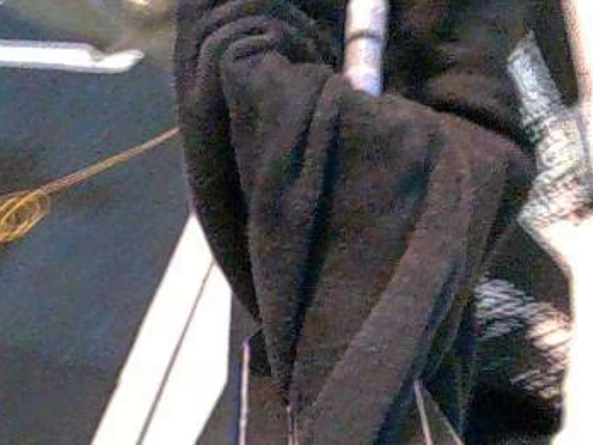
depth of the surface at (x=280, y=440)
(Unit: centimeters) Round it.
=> roughly 7 centimeters
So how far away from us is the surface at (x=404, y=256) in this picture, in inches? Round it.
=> roughly 3 inches
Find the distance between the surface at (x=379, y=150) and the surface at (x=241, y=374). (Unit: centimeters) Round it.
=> roughly 3 centimeters
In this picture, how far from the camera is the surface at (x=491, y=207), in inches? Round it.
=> roughly 3 inches
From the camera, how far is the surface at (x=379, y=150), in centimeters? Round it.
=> roughly 7 centimeters
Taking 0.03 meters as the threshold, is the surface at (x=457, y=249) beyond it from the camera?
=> yep
